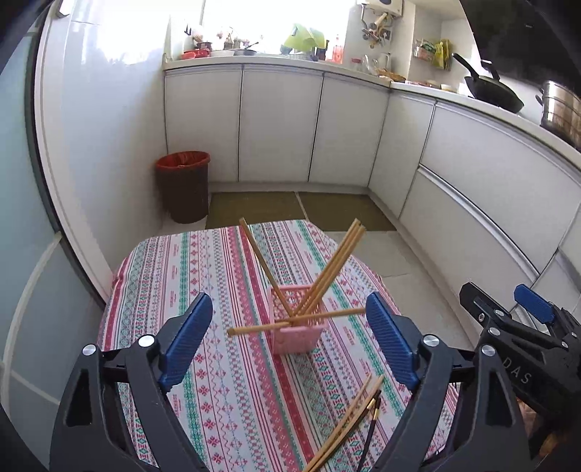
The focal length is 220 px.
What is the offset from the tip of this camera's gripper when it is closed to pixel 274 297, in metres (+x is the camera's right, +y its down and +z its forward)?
(-0.023, 0.055, 0.194)

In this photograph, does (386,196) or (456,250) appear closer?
(456,250)

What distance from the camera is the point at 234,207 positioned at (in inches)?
45.85

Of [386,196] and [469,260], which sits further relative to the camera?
[386,196]

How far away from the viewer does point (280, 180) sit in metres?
1.271

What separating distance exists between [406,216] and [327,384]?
95.3cm

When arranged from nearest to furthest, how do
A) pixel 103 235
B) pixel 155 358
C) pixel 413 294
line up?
pixel 155 358 → pixel 103 235 → pixel 413 294

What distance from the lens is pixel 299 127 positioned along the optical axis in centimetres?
108.1

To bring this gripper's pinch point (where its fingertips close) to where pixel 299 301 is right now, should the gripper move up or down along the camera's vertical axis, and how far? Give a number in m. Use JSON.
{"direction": "down", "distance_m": 0.067}

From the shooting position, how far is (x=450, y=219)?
725 mm

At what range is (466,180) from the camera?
624mm

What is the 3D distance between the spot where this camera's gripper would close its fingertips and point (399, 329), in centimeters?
6.7

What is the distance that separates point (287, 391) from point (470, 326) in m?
0.780

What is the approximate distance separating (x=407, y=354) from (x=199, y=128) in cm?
121.1

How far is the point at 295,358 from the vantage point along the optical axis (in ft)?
1.095

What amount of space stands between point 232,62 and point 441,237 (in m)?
1.221

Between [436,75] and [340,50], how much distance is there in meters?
0.753

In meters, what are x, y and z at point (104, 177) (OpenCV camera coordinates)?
(-0.550, -0.176, 0.473)

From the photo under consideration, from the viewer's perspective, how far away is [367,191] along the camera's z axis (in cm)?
140.7

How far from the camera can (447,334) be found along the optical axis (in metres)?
0.641

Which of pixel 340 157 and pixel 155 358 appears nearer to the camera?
pixel 155 358

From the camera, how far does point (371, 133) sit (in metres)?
1.144

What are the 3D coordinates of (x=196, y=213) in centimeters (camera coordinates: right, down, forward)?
(-45.5, -11.5, 102.0)

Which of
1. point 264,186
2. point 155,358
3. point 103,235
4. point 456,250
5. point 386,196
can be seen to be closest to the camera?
point 155,358

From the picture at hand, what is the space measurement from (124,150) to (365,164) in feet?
4.150

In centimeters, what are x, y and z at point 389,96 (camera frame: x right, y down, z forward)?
(56.5, -80.4, 100.3)

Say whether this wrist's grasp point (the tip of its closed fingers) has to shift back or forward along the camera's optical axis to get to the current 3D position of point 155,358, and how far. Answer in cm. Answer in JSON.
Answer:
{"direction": "back", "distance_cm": 6.6}
